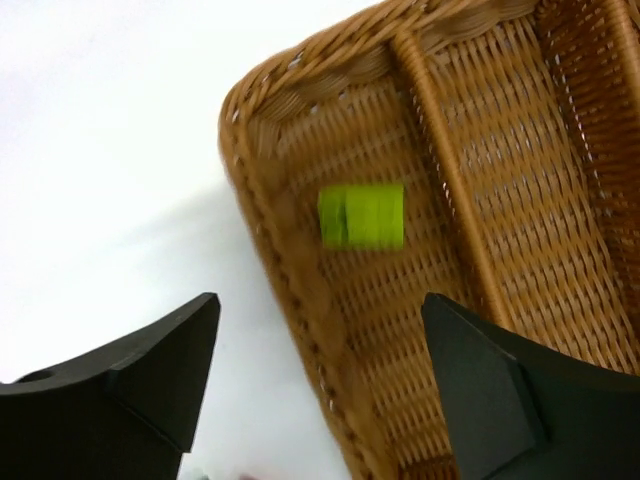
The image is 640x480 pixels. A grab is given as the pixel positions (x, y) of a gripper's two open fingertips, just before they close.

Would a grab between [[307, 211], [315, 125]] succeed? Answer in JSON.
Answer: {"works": false, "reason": "slips"}

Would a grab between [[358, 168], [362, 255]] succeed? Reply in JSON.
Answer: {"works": true}

